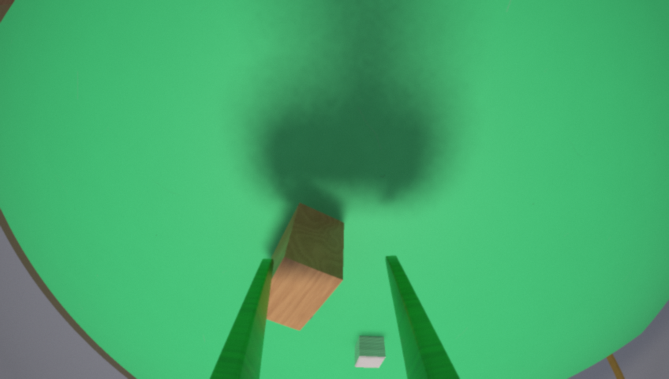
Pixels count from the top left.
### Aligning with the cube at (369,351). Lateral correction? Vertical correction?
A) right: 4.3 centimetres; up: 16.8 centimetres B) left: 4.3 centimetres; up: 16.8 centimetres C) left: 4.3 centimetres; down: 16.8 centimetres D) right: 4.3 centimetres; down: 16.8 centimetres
D) right: 4.3 centimetres; down: 16.8 centimetres

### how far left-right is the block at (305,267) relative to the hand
left: 1.4 centimetres

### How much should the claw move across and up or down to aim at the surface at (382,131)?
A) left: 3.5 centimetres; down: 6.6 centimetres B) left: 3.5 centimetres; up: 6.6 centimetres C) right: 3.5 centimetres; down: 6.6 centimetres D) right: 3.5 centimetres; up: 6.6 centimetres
D) right: 3.5 centimetres; up: 6.6 centimetres

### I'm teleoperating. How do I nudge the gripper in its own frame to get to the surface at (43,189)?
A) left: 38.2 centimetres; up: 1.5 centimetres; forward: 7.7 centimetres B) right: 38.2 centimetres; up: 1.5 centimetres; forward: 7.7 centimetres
A) left: 38.2 centimetres; up: 1.5 centimetres; forward: 7.7 centimetres

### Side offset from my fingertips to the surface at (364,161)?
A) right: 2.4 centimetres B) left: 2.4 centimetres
A) right: 2.4 centimetres

